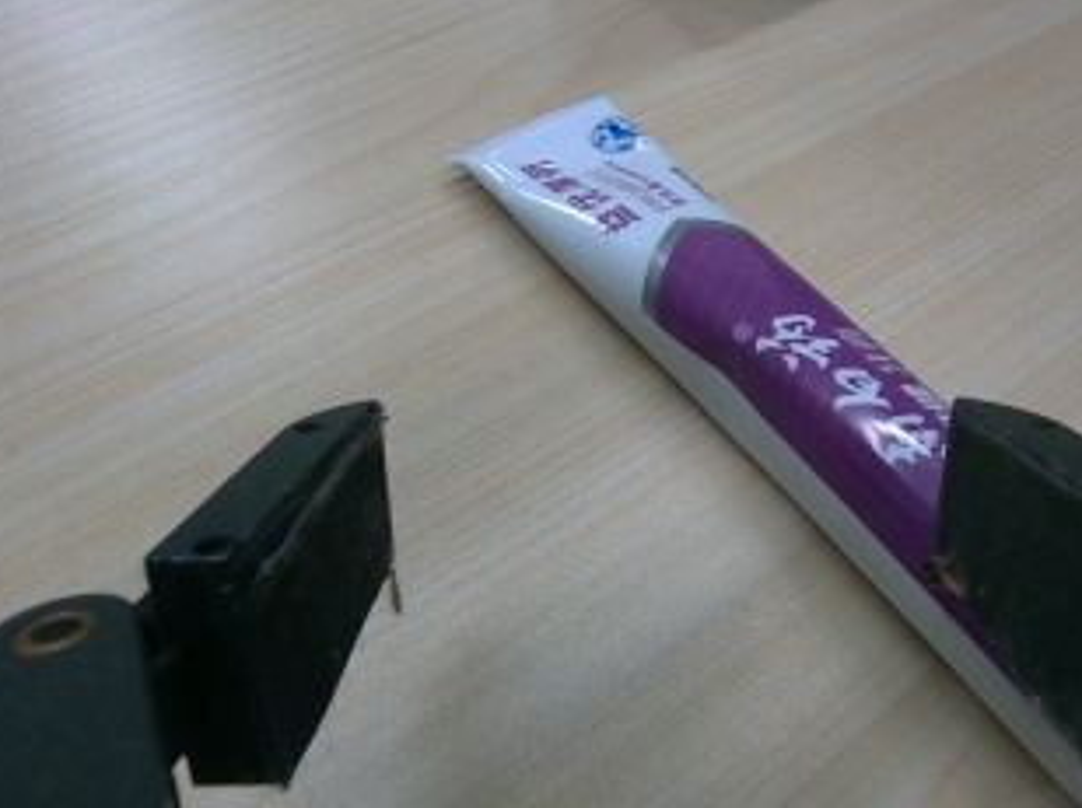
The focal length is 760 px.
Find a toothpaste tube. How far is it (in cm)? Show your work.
Location: (800, 383)
Endpoints: (807, 512), (930, 393)
Span in the image = √((930 − 807)² + (512 − 393)²) = 171 px
Actual span ≈ 2.9 cm
Distance = focal length × actual span ÷ span in the image = 760 × 2.9 ÷ 171 = 12.9 cm
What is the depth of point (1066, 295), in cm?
17.1
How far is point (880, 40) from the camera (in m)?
0.23
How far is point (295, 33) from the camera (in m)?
0.23
